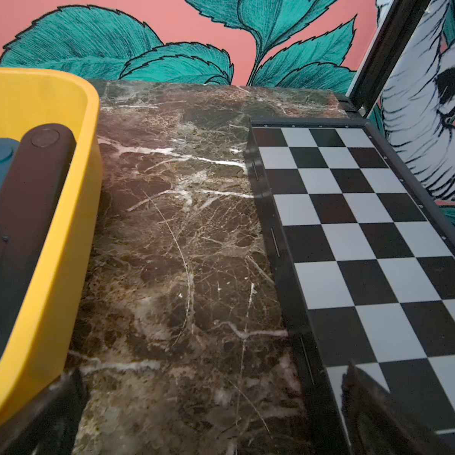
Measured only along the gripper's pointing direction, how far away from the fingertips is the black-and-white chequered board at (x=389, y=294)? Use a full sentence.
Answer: The gripper's remaining advance to be level with the black-and-white chequered board is 57 mm.
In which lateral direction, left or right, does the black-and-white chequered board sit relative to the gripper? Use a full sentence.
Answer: The black-and-white chequered board lies to the gripper's right.
